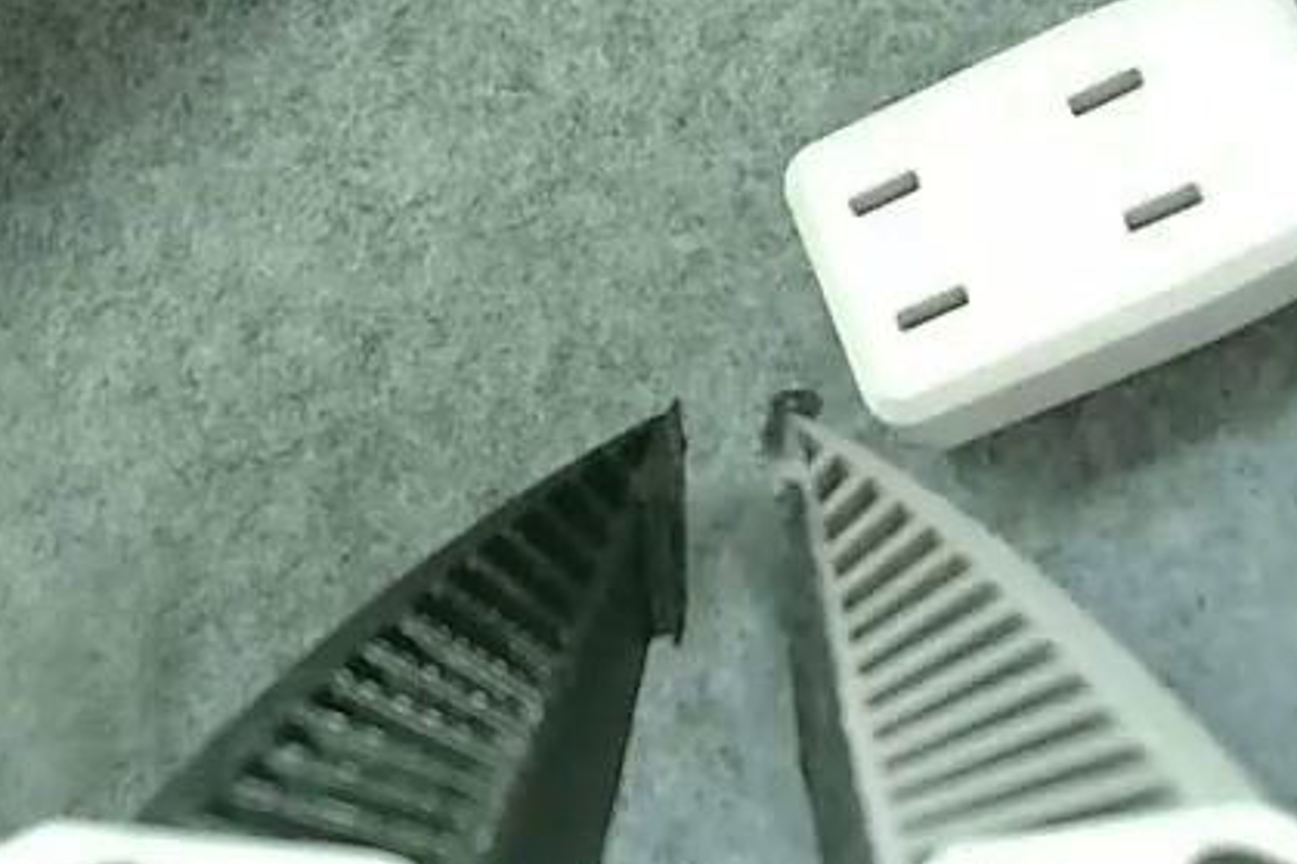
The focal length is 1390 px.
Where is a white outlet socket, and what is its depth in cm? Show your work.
Position in the image: (1097, 196)
Edges: (1057, 24), (1192, 347)
Span in the image = √((1192 − 1057)² + (347 − 24)²) = 350 px
Real span ≈ 3.2 cm
Distance = focal length × real span ÷ span in the image = 1390 × 3.2 ÷ 350 = 12.7 cm
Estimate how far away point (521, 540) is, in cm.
11.1
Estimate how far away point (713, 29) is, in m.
0.168
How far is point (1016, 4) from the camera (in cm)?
15.2
